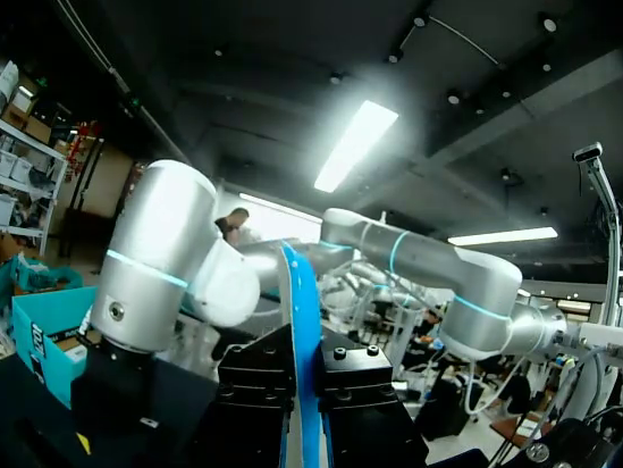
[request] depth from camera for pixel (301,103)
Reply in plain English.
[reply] About 8.0 feet from the camera.
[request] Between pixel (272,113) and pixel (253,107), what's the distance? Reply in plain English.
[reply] About 0.9 feet.
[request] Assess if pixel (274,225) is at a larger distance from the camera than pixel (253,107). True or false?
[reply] True
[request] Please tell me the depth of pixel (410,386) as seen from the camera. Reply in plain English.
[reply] The depth is 5.9 feet.
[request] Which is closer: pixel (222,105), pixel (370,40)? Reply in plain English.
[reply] Going with pixel (370,40).
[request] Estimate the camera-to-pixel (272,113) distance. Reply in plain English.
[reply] About 9.1 feet.
